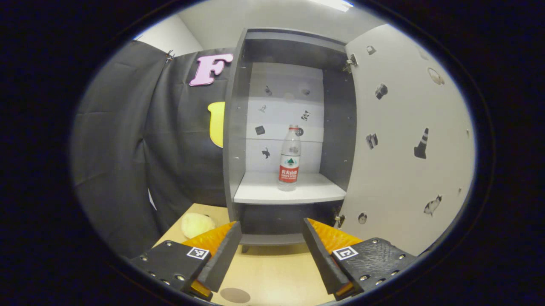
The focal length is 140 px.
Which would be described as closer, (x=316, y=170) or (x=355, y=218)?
(x=355, y=218)

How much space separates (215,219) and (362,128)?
0.83 m

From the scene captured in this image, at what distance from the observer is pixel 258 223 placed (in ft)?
1.63

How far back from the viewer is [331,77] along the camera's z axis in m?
0.48

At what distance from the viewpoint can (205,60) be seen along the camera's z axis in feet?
2.26

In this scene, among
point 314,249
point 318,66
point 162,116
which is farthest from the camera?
point 162,116

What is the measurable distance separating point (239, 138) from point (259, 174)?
0.22m

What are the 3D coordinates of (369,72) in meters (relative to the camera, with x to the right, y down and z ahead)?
(0.262, -0.256, 0.225)

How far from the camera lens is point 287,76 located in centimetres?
56.1

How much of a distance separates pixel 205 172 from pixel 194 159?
0.11m

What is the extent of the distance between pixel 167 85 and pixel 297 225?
1266mm

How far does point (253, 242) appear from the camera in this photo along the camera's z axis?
0.38m

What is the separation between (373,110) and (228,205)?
0.47m

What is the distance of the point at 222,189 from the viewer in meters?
0.75

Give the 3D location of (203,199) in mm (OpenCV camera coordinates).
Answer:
(-444, 330, 761)

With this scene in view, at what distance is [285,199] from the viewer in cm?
36.9

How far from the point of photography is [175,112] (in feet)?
2.21

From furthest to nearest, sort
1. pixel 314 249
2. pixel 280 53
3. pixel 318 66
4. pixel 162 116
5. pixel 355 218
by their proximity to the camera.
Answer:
pixel 162 116, pixel 318 66, pixel 280 53, pixel 355 218, pixel 314 249

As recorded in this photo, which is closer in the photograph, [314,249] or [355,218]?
[314,249]

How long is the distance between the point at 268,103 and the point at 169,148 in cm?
68.0

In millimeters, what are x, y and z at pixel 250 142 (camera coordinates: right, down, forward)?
(-97, -64, 600)

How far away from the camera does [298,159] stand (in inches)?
16.16
